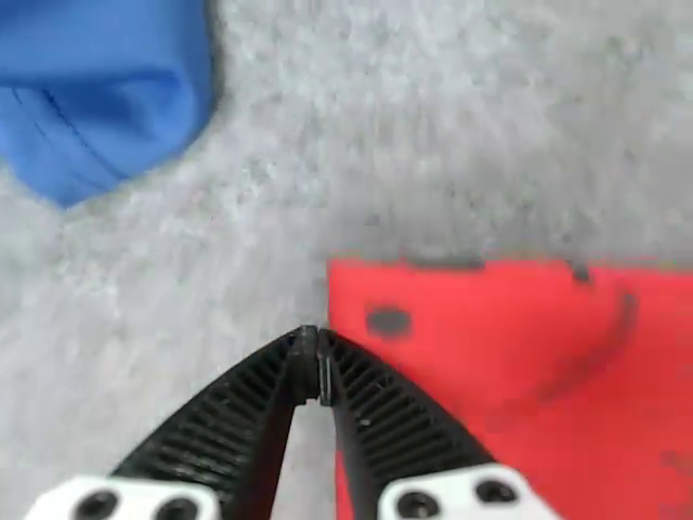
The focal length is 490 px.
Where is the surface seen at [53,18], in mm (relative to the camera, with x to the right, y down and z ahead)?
(-53, -44, 92)

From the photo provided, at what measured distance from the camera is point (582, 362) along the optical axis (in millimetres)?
119

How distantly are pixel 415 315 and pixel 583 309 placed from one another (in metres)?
0.04

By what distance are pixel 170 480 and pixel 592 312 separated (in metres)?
0.10

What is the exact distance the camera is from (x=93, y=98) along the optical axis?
0.11 metres

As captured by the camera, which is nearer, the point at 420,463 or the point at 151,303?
the point at 420,463

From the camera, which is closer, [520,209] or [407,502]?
[407,502]

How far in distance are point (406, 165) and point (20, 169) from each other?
8.7 cm

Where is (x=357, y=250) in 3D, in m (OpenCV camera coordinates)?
(0.006, -0.002, 0.125)

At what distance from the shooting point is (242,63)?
0.373 feet

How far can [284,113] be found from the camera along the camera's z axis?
0.382 ft

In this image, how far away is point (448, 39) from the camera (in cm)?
11.2

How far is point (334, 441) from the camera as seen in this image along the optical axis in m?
0.14

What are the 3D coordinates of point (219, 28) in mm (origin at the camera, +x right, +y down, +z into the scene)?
(-26, -52, 112)

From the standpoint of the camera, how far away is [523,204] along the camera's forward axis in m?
0.12

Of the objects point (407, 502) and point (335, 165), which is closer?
point (407, 502)

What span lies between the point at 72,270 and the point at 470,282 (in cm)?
10.1

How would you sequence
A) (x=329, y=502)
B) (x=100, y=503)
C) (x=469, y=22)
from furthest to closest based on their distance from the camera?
(x=329, y=502) > (x=469, y=22) > (x=100, y=503)

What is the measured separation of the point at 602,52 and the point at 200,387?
129 millimetres

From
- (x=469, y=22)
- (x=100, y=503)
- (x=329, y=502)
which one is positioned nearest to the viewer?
(x=100, y=503)

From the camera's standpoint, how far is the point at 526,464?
12.5 cm

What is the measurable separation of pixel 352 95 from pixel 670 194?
81 mm

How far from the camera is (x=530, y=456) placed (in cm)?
12.5
